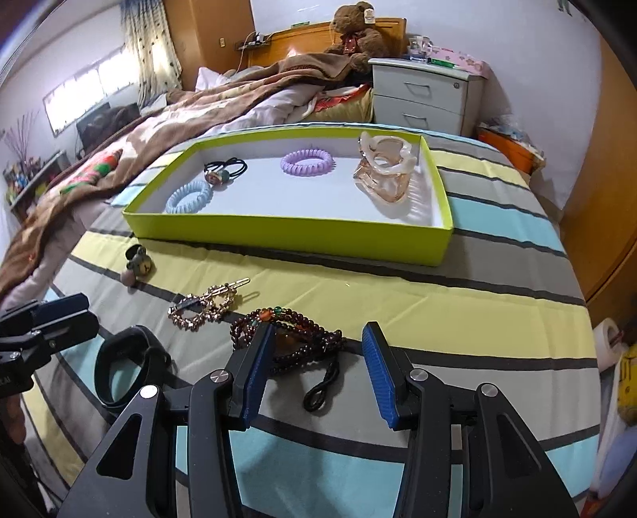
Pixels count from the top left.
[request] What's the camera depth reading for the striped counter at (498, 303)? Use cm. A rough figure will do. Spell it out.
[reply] Twelve centimetres
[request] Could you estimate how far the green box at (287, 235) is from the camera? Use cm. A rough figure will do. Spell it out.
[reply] Fifteen centimetres
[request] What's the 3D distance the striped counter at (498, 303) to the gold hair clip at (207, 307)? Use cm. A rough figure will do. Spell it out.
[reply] Nineteen centimetres
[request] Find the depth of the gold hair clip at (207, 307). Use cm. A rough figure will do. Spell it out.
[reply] Fourteen centimetres
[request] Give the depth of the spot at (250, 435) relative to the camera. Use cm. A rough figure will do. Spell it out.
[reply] Ten centimetres
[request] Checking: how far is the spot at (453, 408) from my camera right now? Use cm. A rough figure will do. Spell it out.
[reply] Six centimetres
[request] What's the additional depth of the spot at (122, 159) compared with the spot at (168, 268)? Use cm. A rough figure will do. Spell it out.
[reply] Thirty-nine centimetres
